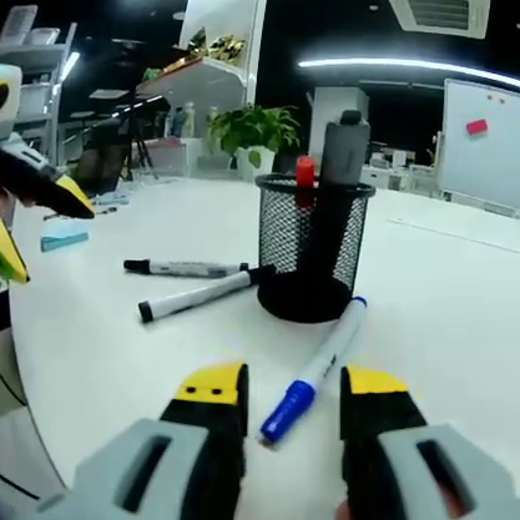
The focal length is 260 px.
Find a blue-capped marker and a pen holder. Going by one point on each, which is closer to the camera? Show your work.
Blue-capped marker: at (301, 394), depth ≈ 10.9 cm
Pen holder: at (312, 226), depth ≈ 16.1 cm
Comparison: 10.9 < 16.1
Answer: blue-capped marker
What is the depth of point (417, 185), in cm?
295.7
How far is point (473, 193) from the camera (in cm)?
105.5
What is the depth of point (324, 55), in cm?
344.7
